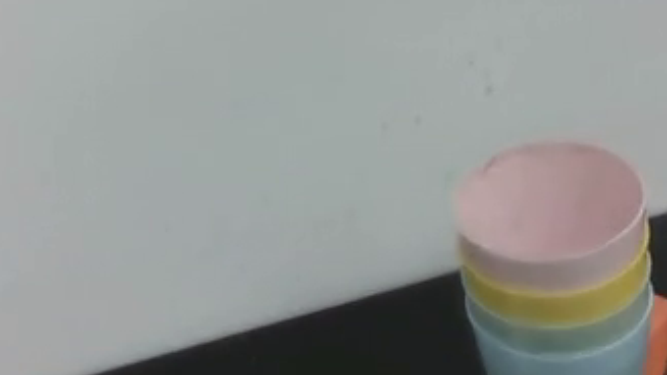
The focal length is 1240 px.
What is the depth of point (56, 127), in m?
0.623
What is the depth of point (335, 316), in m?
0.708
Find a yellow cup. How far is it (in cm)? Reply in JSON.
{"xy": [602, 300], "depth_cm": 50.8}
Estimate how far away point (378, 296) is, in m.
0.722
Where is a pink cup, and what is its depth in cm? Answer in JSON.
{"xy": [549, 212], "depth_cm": 53.6}
